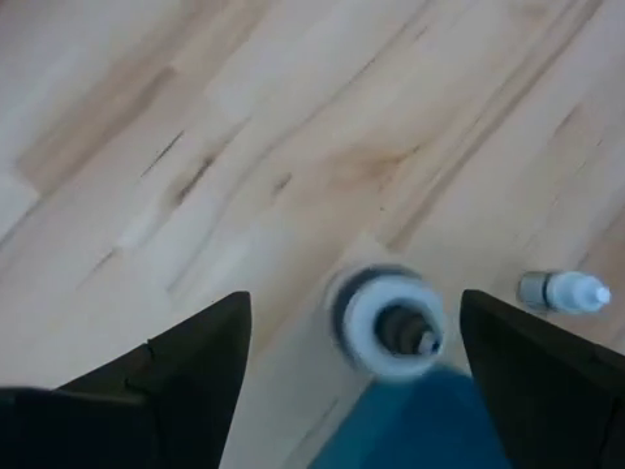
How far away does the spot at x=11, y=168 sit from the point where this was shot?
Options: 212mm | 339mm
212mm

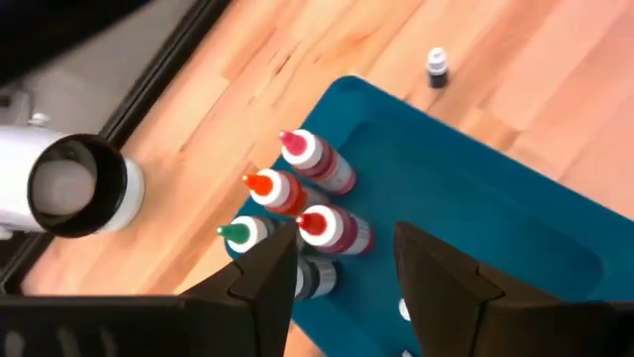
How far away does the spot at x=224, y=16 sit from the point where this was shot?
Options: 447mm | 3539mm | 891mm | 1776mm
447mm

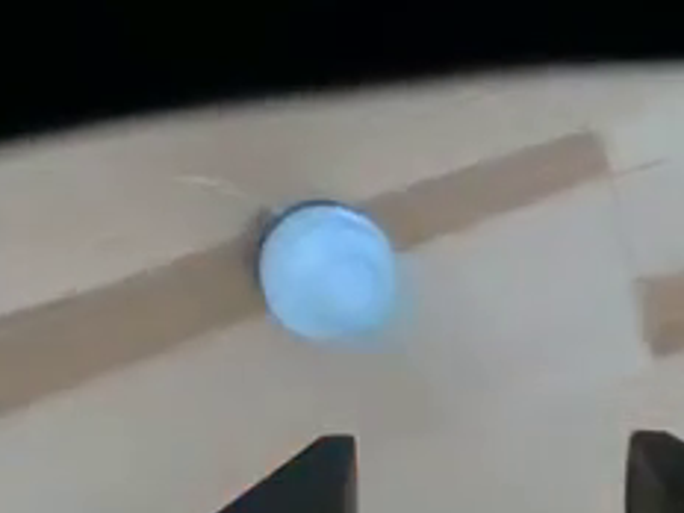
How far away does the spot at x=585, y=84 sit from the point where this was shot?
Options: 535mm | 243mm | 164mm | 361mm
164mm

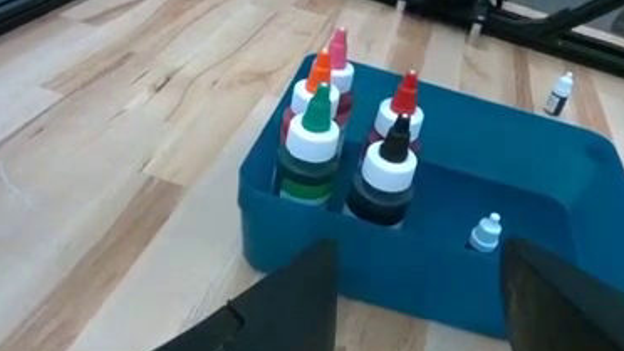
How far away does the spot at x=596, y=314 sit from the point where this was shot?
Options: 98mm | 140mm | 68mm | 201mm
68mm

